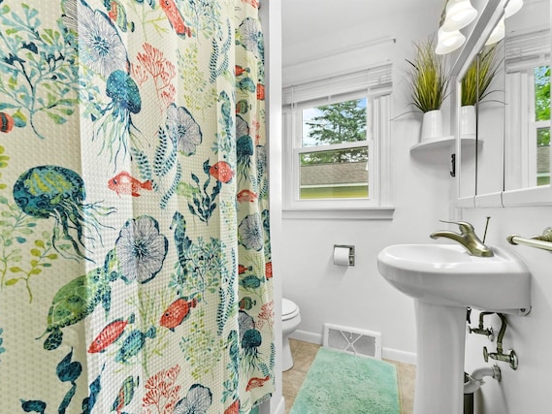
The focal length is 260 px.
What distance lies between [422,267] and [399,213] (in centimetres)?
98

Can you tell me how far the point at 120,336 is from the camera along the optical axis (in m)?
0.39

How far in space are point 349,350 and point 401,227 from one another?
3.00 feet

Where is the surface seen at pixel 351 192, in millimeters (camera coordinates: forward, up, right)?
(1910, 105, 549)

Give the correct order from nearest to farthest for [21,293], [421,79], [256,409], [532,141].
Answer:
[21,293] → [532,141] → [256,409] → [421,79]

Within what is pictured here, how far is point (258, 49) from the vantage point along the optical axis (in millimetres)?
836

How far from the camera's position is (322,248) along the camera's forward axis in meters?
1.94

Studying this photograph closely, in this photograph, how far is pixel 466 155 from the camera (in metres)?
1.33

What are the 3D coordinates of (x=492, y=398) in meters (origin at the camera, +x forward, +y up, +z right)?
(1.01, -0.73, 0.83)

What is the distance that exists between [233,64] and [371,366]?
184 centimetres

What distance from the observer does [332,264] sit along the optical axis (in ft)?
6.27

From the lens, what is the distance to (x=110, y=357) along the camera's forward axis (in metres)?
0.37

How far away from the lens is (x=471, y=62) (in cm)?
124

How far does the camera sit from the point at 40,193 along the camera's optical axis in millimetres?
336

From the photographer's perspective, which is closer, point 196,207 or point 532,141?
point 196,207

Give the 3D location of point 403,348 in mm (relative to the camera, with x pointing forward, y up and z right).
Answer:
(1724, -926, 830)

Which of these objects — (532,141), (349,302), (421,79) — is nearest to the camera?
(532,141)

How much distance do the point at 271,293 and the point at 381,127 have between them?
1.42m

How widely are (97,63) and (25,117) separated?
12 cm

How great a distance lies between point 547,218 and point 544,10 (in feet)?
1.79

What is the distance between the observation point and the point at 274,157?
3.30 feet

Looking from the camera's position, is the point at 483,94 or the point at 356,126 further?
the point at 356,126
